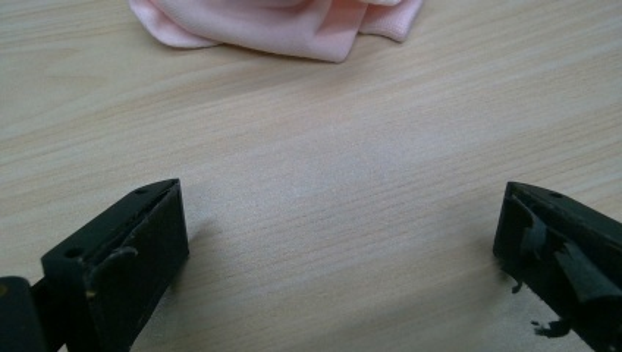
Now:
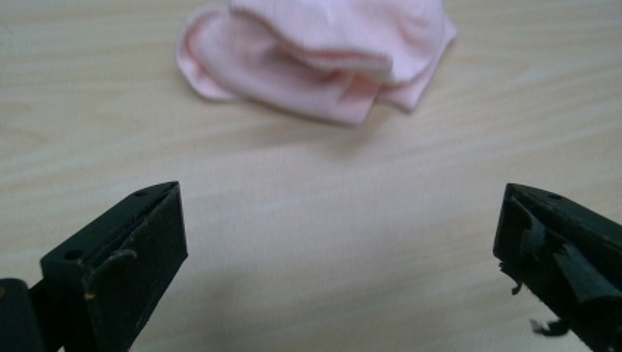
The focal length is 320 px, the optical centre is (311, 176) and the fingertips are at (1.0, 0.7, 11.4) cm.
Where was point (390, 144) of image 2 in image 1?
[380, 79]
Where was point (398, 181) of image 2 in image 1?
[390, 116]
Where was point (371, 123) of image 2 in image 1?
[357, 57]
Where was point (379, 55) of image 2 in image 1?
out of view
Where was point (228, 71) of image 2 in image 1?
[190, 13]
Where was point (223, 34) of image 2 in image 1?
out of view
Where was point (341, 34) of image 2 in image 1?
out of view
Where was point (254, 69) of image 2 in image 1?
[220, 8]
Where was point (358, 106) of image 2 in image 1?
[340, 39]
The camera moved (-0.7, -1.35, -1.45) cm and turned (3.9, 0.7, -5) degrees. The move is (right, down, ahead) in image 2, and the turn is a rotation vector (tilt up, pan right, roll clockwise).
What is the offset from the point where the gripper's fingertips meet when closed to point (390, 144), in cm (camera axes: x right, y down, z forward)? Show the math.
Match in image 1: (380, 79)
Lens distortion: small
With the camera's turn undone = (380, 79) rotated by (-3.9, -0.7, 5) degrees = (382, 109)
Shift in y = 109 - 144 = -35 px
Pixels from centre = 109 - 176 = -67 px
Depth = (focal length × move down - pixels from centre × move ahead) / shift = (320 × (-1.35) - (-67) × (-1.45)) / (-35) = (-432 - 97.15) / (-35) = -529.15 / (-35) = 15.1 cm
Right of the camera = (x - centre x) × depth / focal length = (390 - 311) × 15.1 / 320 = 3.7 cm
Down from the camera = (y - centre y) × depth / focal length = (144 - 176) × 15.1 / 320 = -1.5 cm
From the fingertips = (right, down, depth) - fingertips = (3.7, -1.5, 15.1) - (1.0, 0.7, 11.4) = (2.7, -2.2, 3.7) cm
Between the fingers? no
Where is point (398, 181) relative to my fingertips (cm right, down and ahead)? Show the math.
Match in image 1: (390, 116)
Lens distortion: small
With the camera's turn undone = (390, 116) rotated by (-3.9, -0.7, 5) degrees = (389, 145)
Shift in y = 145 - 181 = -36 px
Pixels from centre = 145 - 176 = -31 px
Depth = (focal length × move down - pixels from centre × move ahead) / shift = (320 × (-1.35) - (-31) × (-1.45)) / (-36) = (-432 - 44.95) / (-36) = -476.95 / (-36) = 13.2 cm
Right of the camera = (x - centre x) × depth / focal length = (398 - 311) × 13.2 / 320 = 3.6 cm
Down from the camera = (y - centre y) × depth / focal length = (181 - 176) × 13.2 / 320 = 0.2 cm
From the fingertips = (right, down, depth) - fingertips = (3.6, 0.2, 13.2) - (1.0, 0.7, 11.4) = (2.6, -0.5, 1.8) cm
Between the fingers? no
